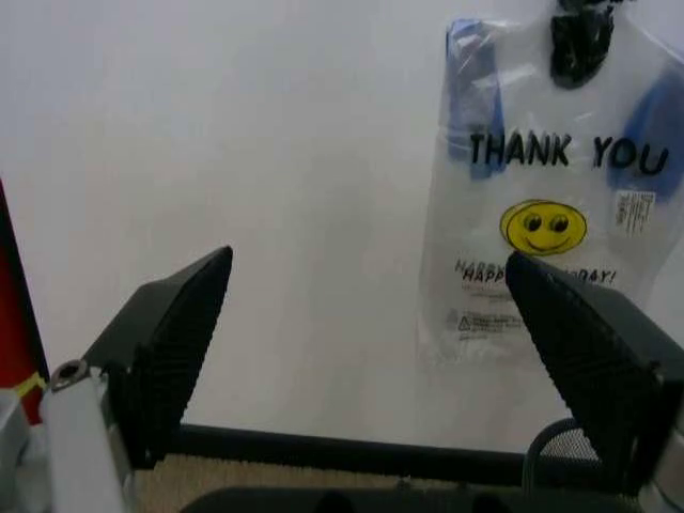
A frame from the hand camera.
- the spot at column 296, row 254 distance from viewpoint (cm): 51.3
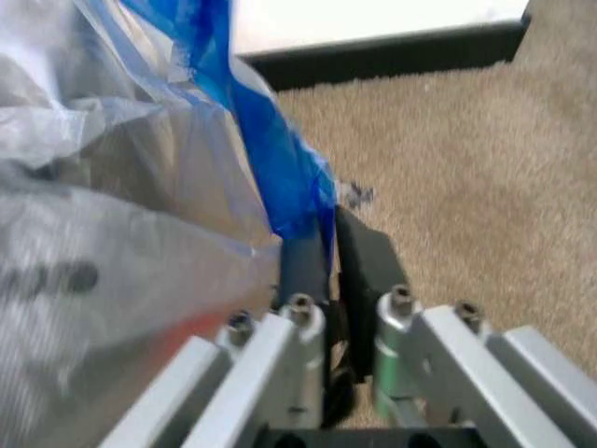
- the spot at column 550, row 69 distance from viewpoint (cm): 44.4
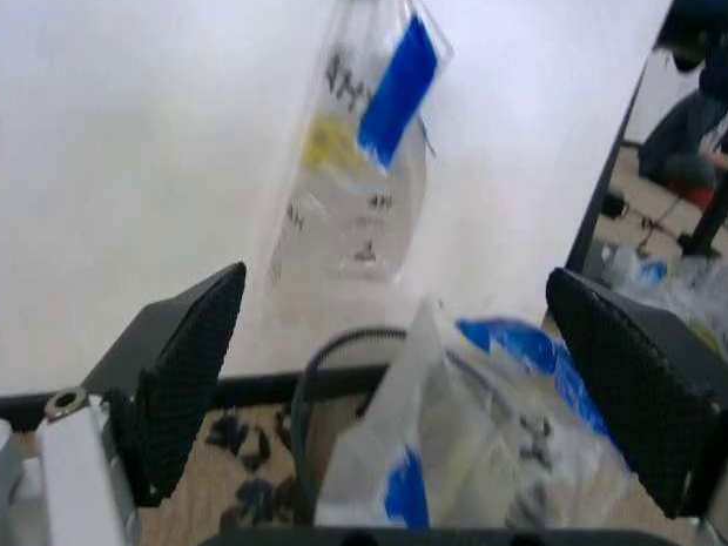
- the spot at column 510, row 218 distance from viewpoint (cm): 68.8
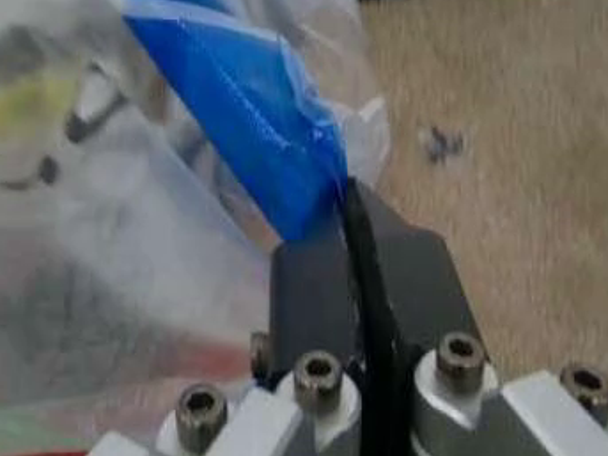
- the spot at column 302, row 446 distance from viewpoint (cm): 7.7
